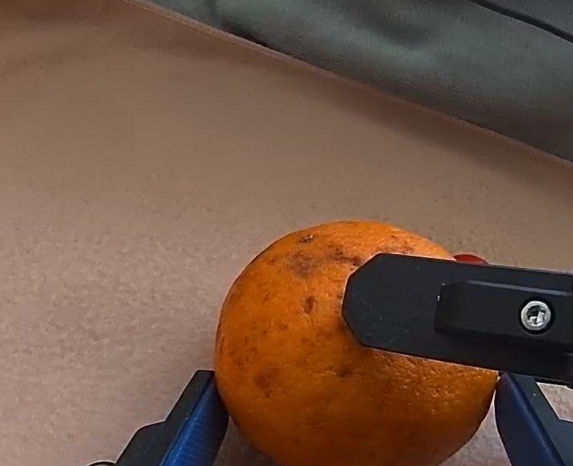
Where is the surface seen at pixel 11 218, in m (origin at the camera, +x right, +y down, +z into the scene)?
(-0.096, -0.006, 0.151)

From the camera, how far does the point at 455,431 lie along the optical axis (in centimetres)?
9.5

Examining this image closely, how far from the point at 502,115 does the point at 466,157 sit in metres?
0.034

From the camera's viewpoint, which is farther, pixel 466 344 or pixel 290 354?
pixel 290 354

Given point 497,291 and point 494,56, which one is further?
point 494,56

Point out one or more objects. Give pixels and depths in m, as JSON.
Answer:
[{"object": "peach blanket", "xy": [12, 213], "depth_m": 0.152}]

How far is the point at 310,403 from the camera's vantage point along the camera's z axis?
93mm

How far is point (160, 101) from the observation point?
0.701 feet

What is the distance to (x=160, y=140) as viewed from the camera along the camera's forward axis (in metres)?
0.197

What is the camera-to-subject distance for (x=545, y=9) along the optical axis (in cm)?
21.6

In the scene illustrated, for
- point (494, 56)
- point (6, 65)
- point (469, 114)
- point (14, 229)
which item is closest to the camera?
point (14, 229)

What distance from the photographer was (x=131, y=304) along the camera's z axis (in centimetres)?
14.7

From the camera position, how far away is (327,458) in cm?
9.5

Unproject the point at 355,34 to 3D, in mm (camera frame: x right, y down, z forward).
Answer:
(34, -105, 243)

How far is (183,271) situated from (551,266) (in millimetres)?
181

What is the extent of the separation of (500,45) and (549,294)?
213mm

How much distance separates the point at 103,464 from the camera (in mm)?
78

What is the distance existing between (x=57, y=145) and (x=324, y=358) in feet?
0.468
